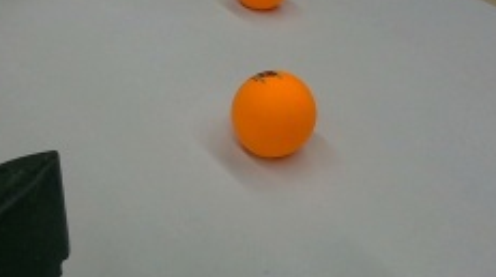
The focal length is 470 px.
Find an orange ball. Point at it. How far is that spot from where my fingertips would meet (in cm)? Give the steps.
Where the fingertips would meet: at (287, 166), depth ≈ 11.2 cm
Orange ball: at (275, 110), depth ≈ 20.1 cm
Forward = object depth - fingertip depth = 20.1 - 11.2 = 8.9 cm
Right of the fingertips ≈ 0.2 cm
Down from the fingertips ≈ -1.9 cm
Distance = √(forward² + right² + down²) = √(8.9² + 0.2² + (-1.9)²) = 9.1 cm
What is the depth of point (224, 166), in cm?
21.6
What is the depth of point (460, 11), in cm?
40.0
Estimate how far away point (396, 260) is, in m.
0.191
